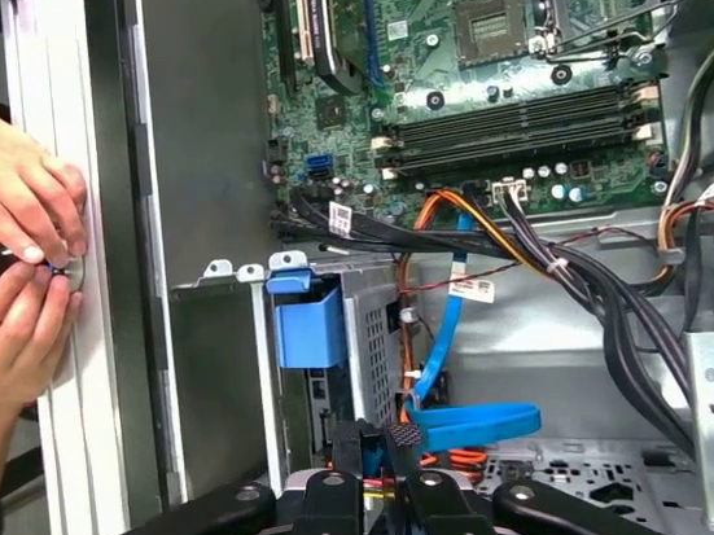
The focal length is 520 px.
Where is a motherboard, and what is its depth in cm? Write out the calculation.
Location: (473, 61)
Edges: (267, 79), (658, 79)
Size in the image = 658 - 267 = 391 px
Actual size ≈ 24.8 cm
Depth = focal length × actual size / size in the image = 520 × 24.8 / 391 = 33.0 cm
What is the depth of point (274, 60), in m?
0.37
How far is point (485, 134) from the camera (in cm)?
31.3
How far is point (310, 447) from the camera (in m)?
0.21
